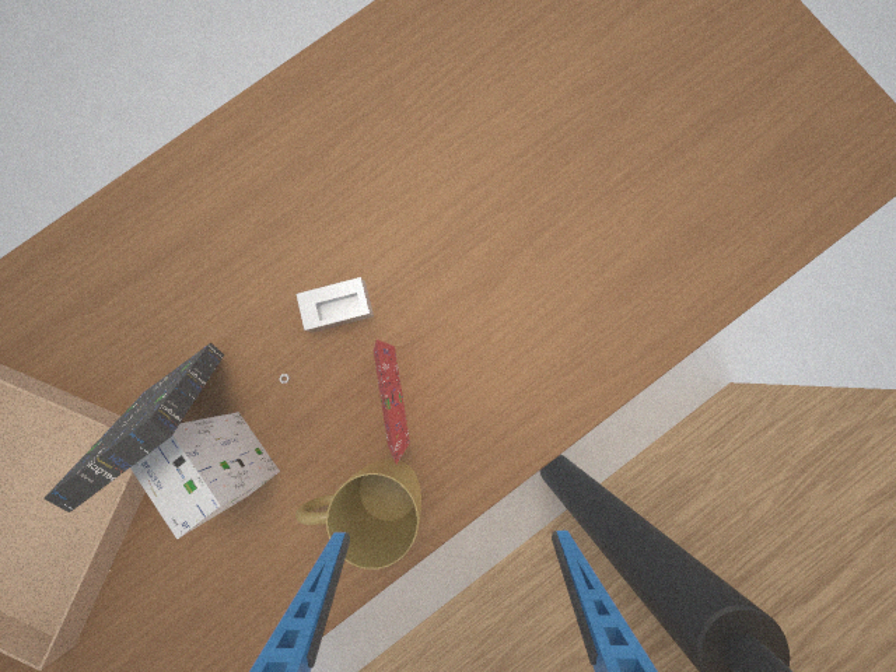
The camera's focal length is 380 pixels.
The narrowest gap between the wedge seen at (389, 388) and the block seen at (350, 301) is 0.036 m.
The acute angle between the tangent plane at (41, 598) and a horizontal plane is 0°.
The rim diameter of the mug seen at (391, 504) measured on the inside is 0.076 m.
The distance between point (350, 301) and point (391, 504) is 0.222 m.
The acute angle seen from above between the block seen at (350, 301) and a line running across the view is 15°.
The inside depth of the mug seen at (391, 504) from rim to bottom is 0.083 m.
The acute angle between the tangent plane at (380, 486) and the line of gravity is 90°.
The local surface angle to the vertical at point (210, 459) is 0°.
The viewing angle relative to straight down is 5°.
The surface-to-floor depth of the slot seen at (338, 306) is 0.013 m.
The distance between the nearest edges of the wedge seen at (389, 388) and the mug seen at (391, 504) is 0.009 m.
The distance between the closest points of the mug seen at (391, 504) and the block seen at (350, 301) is 0.150 m.
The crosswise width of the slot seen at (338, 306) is 0.020 m.
